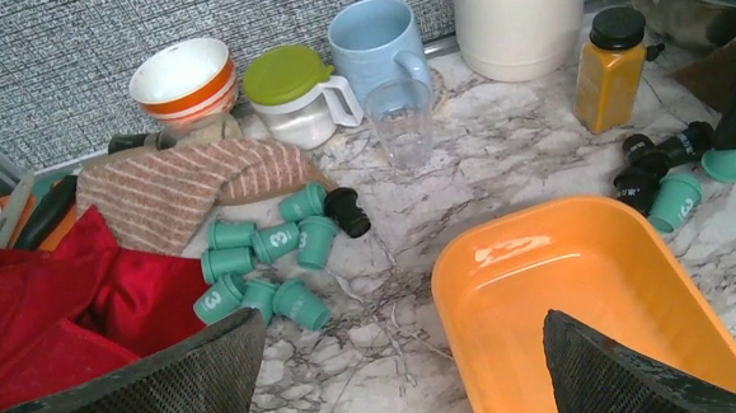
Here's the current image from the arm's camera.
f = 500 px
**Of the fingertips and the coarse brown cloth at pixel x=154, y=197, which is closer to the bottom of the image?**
The fingertips are closer to the bottom edge than the coarse brown cloth at pixel x=154, y=197.

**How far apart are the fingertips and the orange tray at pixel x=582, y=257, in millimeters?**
roughly 302 millimeters

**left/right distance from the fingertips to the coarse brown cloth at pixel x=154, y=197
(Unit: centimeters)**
Around 24.2 centimeters left.

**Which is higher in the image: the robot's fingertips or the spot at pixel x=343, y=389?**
The robot's fingertips are higher in the image.

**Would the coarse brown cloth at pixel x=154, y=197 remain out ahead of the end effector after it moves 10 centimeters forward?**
Yes.

